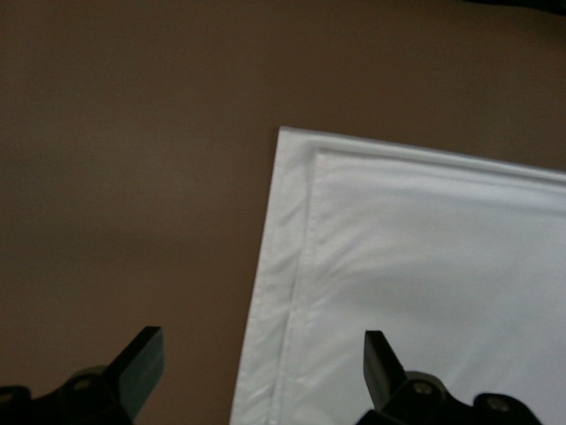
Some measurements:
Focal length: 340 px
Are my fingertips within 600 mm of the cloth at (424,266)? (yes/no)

yes

